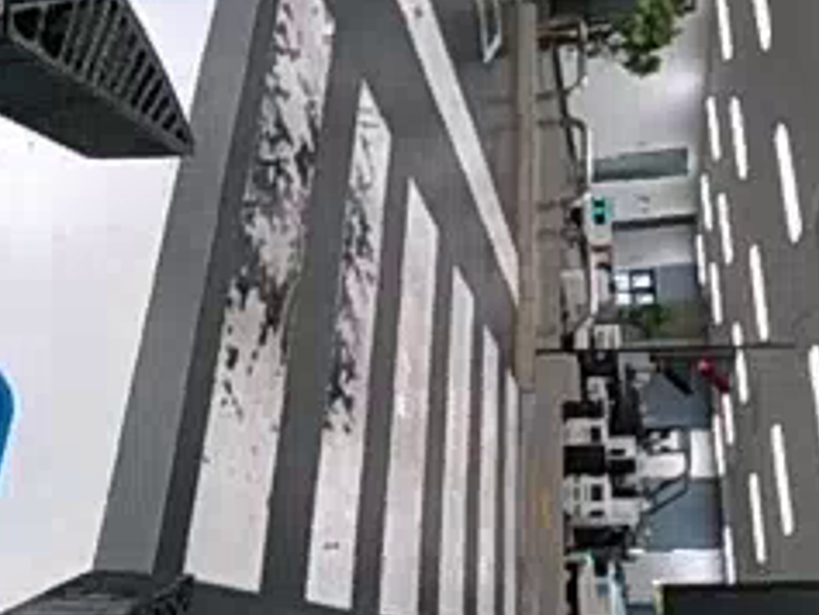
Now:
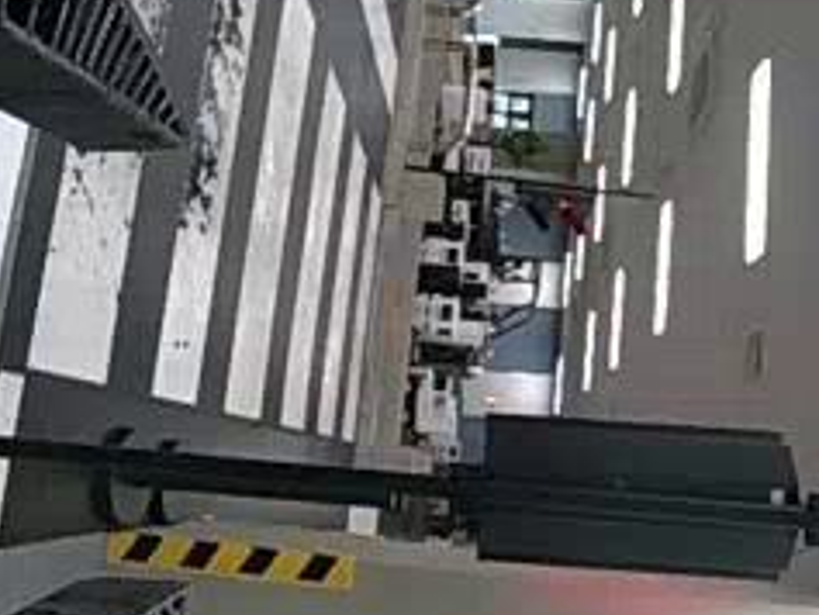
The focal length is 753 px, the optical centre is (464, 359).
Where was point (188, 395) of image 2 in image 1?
[342, 599]
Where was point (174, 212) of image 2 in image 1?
[319, 415]
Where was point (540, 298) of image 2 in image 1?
[693, 468]
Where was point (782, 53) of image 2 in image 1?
out of view
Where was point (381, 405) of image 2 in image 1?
[541, 598]
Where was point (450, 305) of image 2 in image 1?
[600, 485]
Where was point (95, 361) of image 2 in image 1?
[248, 568]
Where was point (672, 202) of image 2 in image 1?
out of view
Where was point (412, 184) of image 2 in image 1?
[546, 368]
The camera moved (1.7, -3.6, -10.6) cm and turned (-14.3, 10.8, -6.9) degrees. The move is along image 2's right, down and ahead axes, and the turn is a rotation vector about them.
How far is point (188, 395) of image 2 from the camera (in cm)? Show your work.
Same point in image 1: (342, 599)
Lens distortion: small
With the camera's turn undone = (342, 599) rotated by (14.3, -10.8, 6.9) degrees = (181, 386)
Shift in y = 386 - 395 = -9 px, too small to triangulate
Depth: about 294.3 cm
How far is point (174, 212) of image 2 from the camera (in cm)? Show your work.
Same point in image 1: (319, 415)
Lens distortion: small
With the camera's turn undone = (319, 415) rotated by (14.3, -10.8, 6.9) degrees = (166, 195)
Shift in y = 195 - 212 = -17 px
Pixels from centre = 195 - 359 = -164 px
Depth = (focal length * move down - pixels from centre * move ahead) / shift = (753 * (-3.6) - (-164) * (-10.6)) / (-17) = (-2710.8 - 1738.4) / (-17) = -4449.2 / (-17) = 261.7 cm
